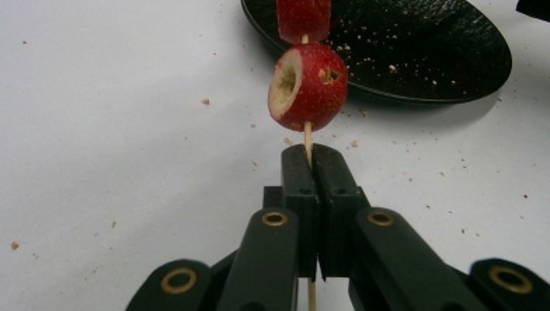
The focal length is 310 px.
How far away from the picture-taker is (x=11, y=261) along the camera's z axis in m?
0.114

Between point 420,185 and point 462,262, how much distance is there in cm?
4.2

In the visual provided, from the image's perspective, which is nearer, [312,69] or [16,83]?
[312,69]

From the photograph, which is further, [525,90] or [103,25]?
[525,90]

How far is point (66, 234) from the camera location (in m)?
0.123

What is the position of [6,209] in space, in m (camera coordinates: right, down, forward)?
(-0.111, 0.022, 0.125)

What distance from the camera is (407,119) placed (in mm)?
195

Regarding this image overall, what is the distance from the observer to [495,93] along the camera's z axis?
22.9cm

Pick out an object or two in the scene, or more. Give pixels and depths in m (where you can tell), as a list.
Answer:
- black plate (428, 48): 0.236 m
- skewer (306, 139)

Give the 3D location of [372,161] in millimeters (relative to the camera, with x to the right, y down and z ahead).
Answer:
(54, 3, 169)

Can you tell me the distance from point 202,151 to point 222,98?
42mm

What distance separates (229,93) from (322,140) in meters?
0.064

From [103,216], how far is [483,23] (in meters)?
0.308

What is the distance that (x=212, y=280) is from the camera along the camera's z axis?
59 millimetres

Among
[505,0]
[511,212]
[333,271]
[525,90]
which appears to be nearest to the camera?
[333,271]

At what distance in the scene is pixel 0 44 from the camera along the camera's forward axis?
0.604 feet

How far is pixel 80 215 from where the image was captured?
0.128 m

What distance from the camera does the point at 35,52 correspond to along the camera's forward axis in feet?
0.605
